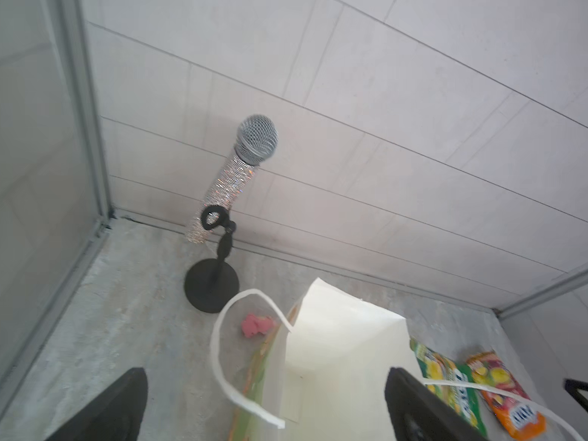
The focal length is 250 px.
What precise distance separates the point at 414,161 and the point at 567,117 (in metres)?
0.219

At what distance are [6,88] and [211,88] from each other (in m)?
0.246

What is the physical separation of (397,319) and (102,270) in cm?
49.7

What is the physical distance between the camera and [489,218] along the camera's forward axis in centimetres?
59.9

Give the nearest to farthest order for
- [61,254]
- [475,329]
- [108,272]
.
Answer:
1. [61,254]
2. [108,272]
3. [475,329]

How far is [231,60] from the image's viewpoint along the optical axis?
39.1 centimetres

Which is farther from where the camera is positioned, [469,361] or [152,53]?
[469,361]

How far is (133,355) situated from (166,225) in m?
0.261

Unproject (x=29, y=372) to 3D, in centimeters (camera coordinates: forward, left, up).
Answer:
(31.2, 37.5, -20.1)

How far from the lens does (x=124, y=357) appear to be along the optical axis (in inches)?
14.46

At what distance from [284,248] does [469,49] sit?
18.82 inches

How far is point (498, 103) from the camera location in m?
0.442

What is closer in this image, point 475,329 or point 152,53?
point 152,53

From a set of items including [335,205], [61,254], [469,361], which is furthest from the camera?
[469,361]

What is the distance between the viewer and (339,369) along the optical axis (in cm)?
38.1

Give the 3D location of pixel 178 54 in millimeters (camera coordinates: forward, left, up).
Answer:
(379, 178, 237)

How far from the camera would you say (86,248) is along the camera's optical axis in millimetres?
446

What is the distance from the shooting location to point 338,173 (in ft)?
1.696

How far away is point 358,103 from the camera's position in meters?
0.443

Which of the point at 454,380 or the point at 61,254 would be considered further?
the point at 454,380

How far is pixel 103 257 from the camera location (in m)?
0.447

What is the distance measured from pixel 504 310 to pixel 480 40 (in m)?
0.766

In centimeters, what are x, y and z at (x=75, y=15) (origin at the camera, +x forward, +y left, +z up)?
(29.8, 27.3, 24.0)
